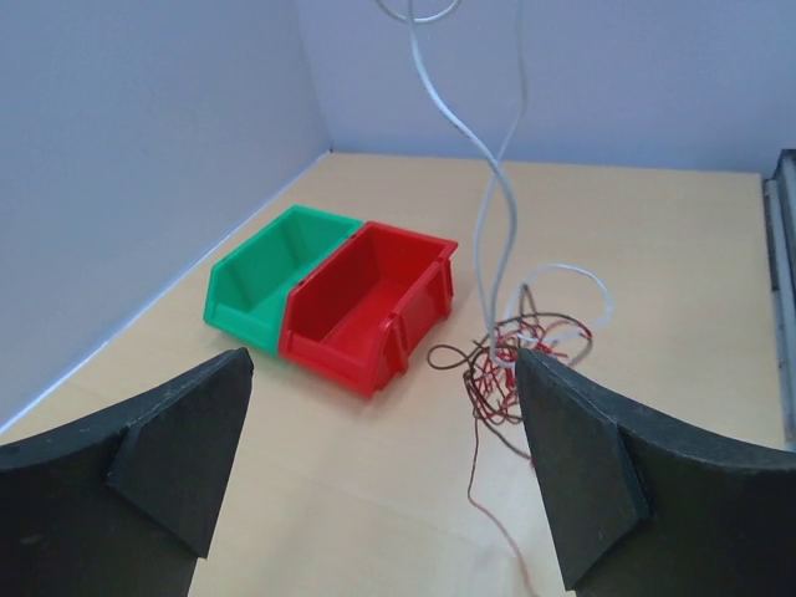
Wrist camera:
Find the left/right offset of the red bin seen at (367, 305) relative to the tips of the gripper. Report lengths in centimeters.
Best guess: 3.3 centimeters to the left.
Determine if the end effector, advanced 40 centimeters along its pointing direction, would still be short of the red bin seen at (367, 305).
no
